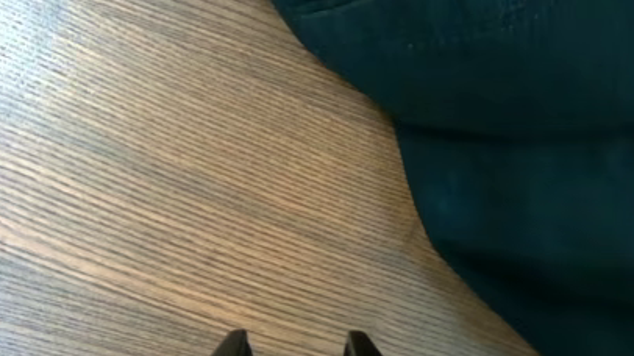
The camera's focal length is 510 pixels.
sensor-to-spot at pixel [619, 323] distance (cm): 22.1
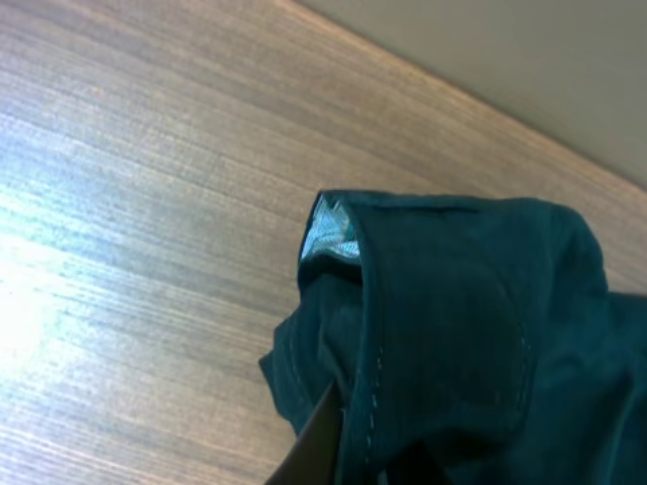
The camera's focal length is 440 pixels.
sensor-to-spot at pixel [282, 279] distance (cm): 29.6
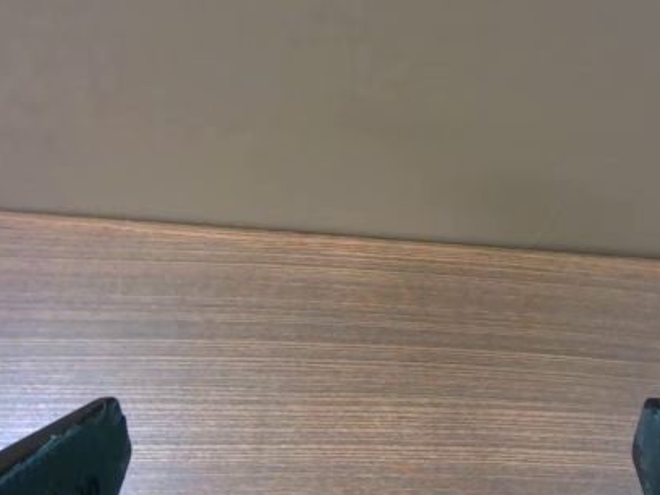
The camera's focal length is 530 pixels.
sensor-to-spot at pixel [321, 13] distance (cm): 27.4
